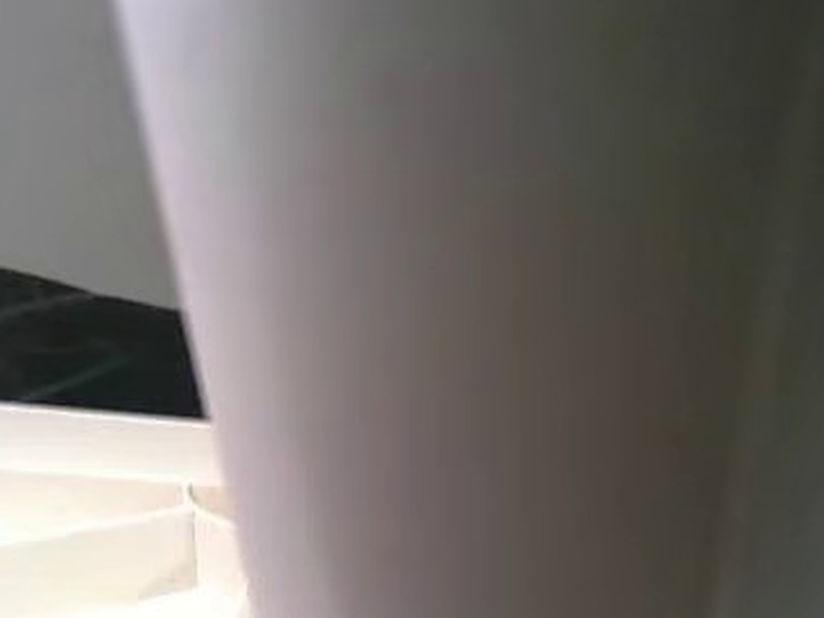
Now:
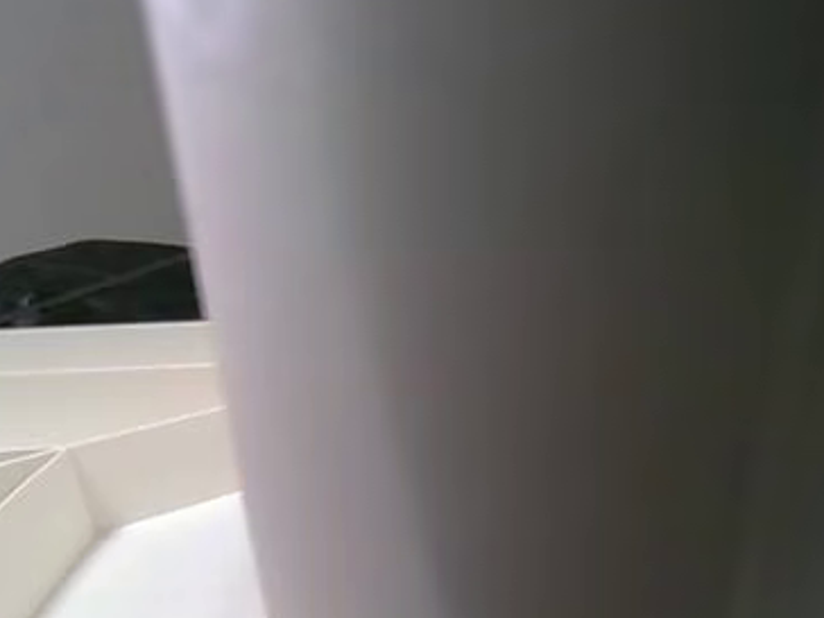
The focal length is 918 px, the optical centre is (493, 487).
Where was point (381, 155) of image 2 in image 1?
out of view
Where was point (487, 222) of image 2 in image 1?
out of view
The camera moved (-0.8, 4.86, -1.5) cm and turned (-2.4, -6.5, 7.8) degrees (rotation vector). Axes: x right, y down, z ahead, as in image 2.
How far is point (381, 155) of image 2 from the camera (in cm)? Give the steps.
Same point in image 1: out of view, so can't triangulate
Depth by eye ≈ 4.3 cm
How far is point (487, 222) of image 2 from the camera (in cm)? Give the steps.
Same point in image 1: out of view, so can't triangulate
Depth by eye ≈ 4.2 cm
